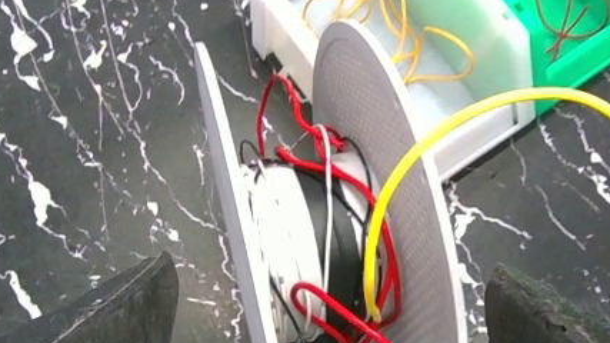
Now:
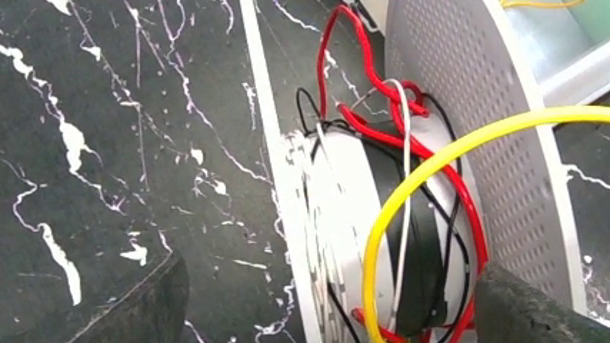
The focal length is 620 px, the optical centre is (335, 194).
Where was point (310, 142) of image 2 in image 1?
[253, 171]
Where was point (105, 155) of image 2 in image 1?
[69, 209]
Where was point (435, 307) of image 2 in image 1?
[356, 297]
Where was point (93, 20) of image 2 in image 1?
[61, 94]
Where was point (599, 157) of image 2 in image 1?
[496, 201]
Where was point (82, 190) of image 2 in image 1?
[47, 240]
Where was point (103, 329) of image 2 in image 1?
on the gripper
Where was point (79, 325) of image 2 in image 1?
on the gripper
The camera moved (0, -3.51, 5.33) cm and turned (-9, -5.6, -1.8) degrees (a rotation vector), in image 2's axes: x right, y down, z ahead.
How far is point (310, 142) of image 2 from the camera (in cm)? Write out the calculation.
Same point in image 1: (253, 171)
Lens distortion: small
With the camera's turn undone = (253, 171) rotated by (9, 5.6, 1.8) degrees = (316, 71)
Shift in y = 71 - 142 = -71 px
Pixels from centre = 71 - 194 = -123 px
Depth = (focal length * move down - pixels from centre * move ahead) / shift = (620 * (-3.51) - (-123) * 5.33) / (-71) = (-2176.2 - (-655.59)) / (-71) = -1520.61 / (-71) = 21.4 cm
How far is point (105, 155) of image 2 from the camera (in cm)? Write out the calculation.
Same point in image 1: (69, 209)
Lens distortion: small
With the camera's turn undone = (69, 209) rotated by (9, 5.6, 1.8) degrees = (137, 105)
Shift in y = 105 - 155 = -50 px
Pixels from centre = 105 - 194 = -89 px
Depth = (focal length * move down - pixels from centre * move ahead) / shift = (620 * (-3.51) - (-89) * 5.33) / (-50) = (-2176.2 - (-474.37)) / (-50) = -1701.83 / (-50) = 34.0 cm
